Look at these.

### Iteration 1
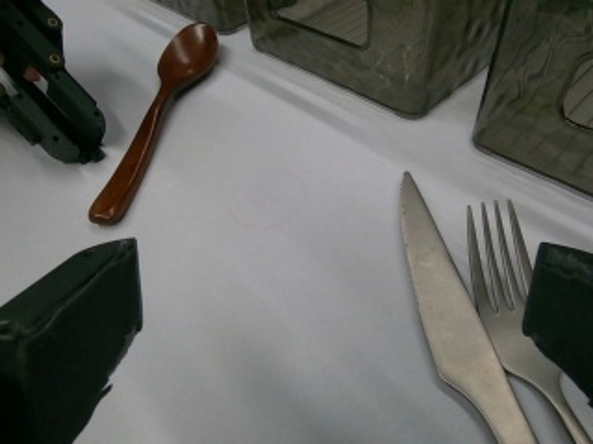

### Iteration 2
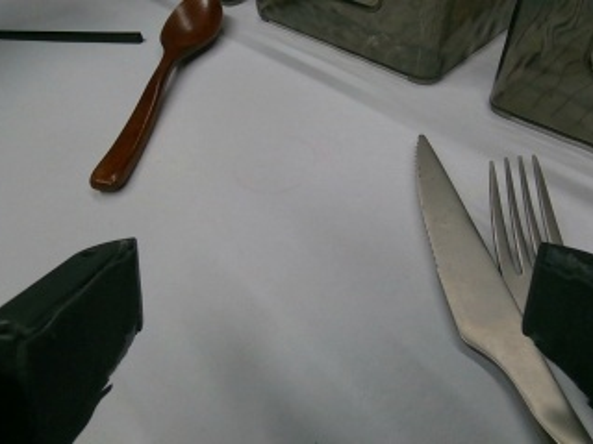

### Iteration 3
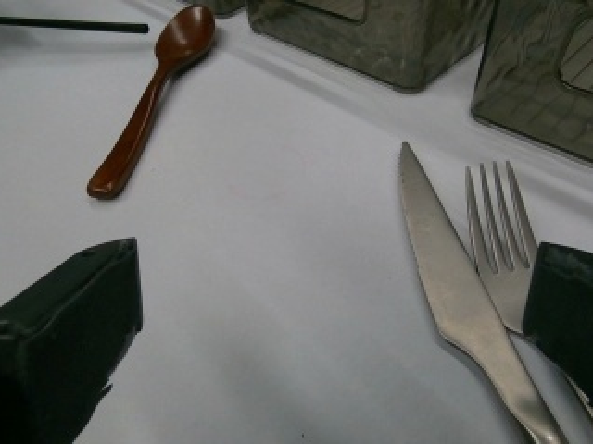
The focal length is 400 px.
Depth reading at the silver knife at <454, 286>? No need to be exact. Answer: 6 in
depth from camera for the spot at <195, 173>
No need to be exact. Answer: 8 in
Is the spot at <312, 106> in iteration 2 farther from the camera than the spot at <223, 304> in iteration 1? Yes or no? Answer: yes
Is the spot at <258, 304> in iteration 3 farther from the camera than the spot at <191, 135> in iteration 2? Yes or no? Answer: no
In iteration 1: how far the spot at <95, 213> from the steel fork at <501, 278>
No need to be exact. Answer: 7 in
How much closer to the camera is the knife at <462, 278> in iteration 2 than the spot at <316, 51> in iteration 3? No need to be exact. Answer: 5 in
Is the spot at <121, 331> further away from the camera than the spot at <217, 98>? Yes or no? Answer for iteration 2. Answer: no
